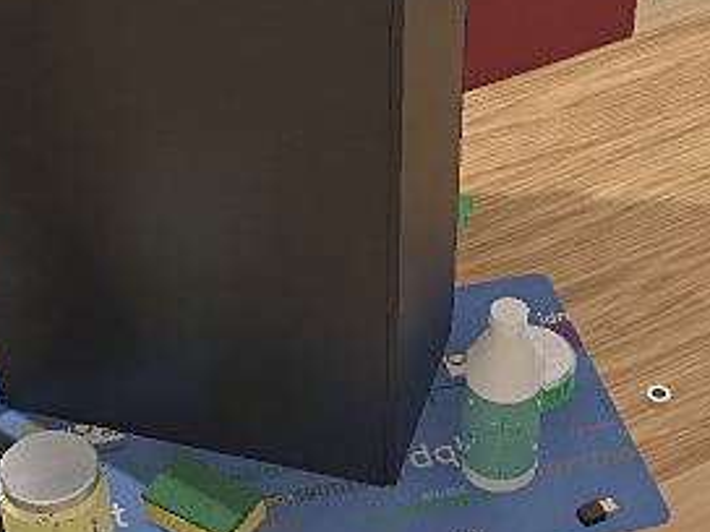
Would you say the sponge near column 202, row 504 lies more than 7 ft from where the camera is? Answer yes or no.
No
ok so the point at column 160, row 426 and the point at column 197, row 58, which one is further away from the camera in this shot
The point at column 160, row 426
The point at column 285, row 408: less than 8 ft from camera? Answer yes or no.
Yes
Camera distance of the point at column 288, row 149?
4.2 ft
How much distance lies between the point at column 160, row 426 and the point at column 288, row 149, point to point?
1.1 ft
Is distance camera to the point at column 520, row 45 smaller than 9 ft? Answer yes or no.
Yes
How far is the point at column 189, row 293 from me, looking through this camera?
4.6 ft
